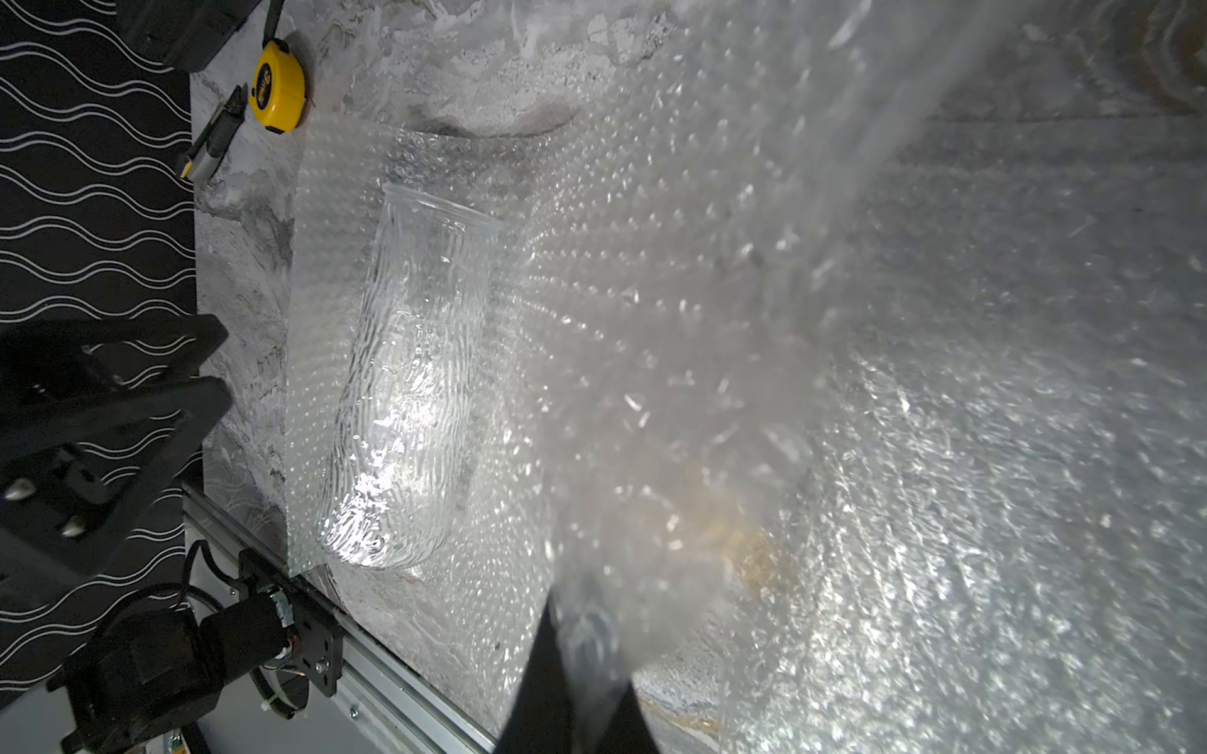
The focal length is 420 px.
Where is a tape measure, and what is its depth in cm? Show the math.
Position in the image: (278, 85)
Edges: (257, 61), (302, 71)
Span in the image = sqrt((302 - 257)^2 + (71 - 61)^2) = 46 px
True span ≈ 4.1 cm
Depth = focal length * true span / span in the image = 420 * 4.1 / 46 = 37.4 cm
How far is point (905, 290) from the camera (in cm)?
16.2
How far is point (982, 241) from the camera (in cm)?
15.0
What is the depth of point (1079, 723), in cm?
14.5
